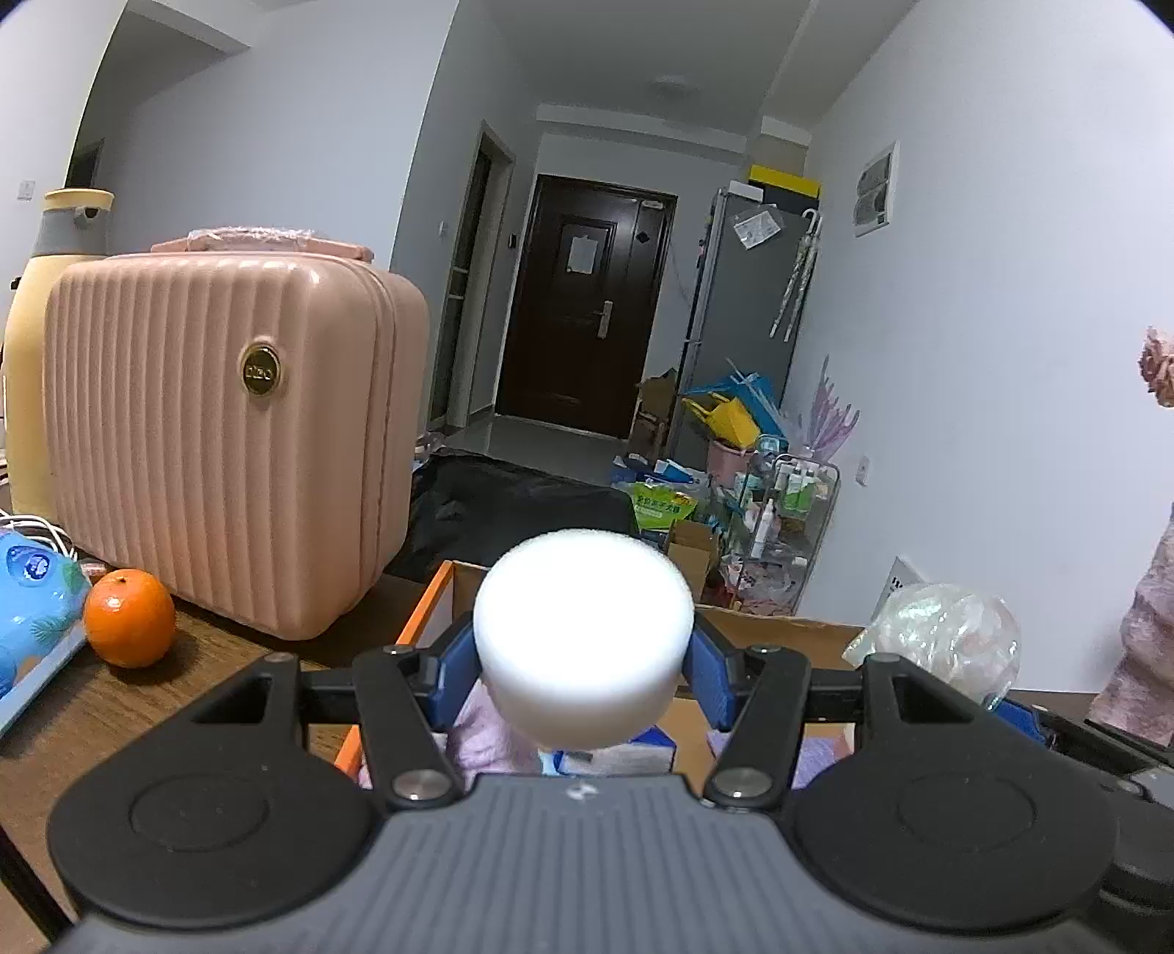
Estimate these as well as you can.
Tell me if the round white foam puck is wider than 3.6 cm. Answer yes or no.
yes
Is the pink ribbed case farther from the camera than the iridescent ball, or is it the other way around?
the pink ribbed case
